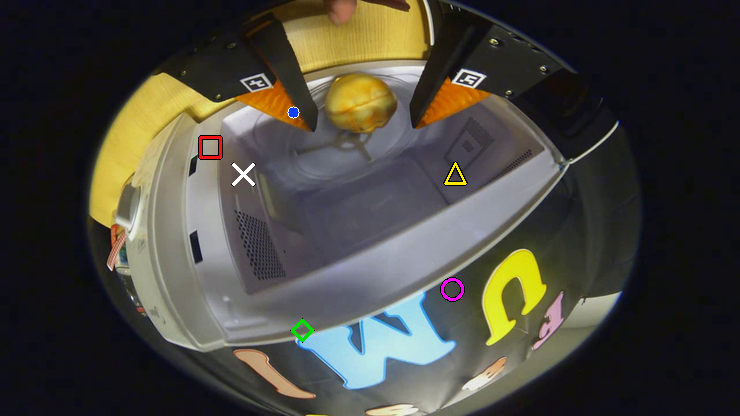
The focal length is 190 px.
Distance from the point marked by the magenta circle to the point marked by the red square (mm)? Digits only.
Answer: 528
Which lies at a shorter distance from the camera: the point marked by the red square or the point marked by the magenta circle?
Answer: point marked by the red square
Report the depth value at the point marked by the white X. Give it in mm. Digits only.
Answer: 156
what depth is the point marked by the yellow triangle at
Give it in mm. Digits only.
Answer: 341
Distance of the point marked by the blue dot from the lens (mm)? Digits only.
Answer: 109
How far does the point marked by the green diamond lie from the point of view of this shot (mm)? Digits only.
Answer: 67
